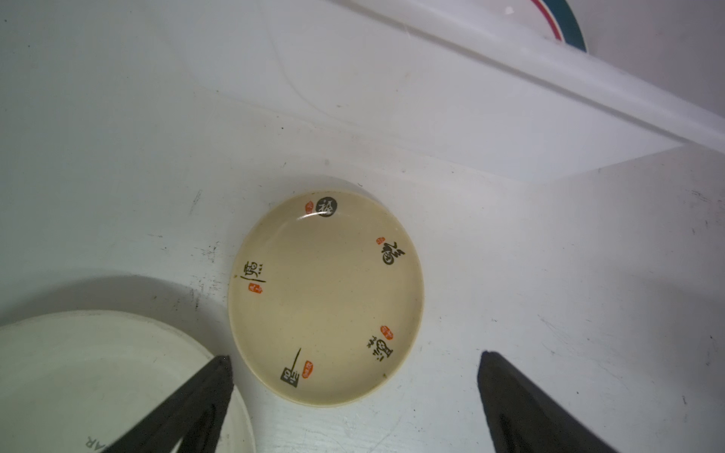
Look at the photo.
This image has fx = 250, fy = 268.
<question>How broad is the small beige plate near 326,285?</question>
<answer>15.1 centimeters</answer>
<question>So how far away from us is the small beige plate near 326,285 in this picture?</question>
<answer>20.6 centimeters</answer>
